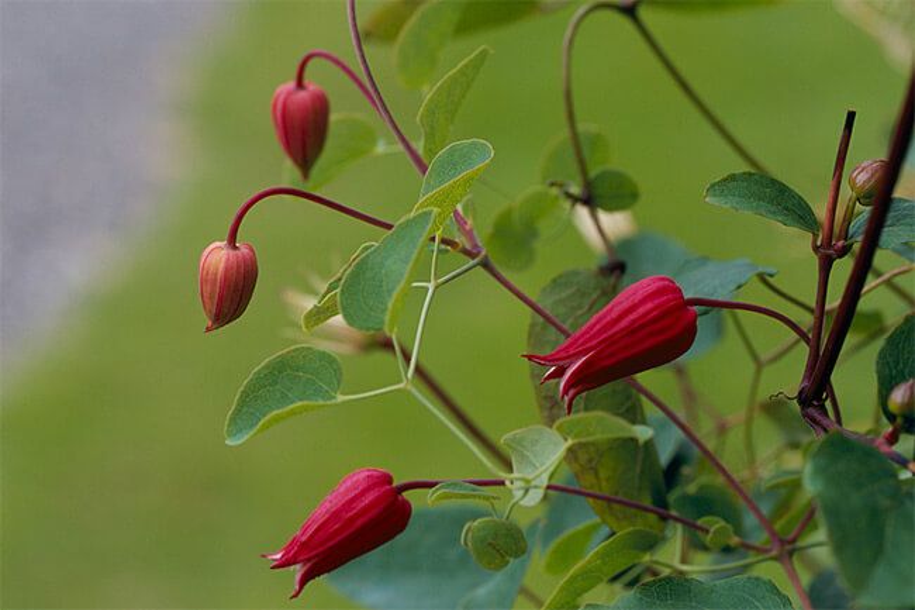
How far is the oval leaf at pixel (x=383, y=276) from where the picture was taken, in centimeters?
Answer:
50.3
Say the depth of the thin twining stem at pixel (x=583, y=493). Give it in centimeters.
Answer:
55.5
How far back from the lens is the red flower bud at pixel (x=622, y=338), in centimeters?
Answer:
51.1
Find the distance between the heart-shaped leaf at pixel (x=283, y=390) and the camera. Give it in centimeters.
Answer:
53.3
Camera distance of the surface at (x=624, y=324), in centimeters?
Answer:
51.0
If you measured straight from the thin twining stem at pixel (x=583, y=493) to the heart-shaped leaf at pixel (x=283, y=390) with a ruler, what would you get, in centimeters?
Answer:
9.8
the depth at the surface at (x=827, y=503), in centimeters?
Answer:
43.7
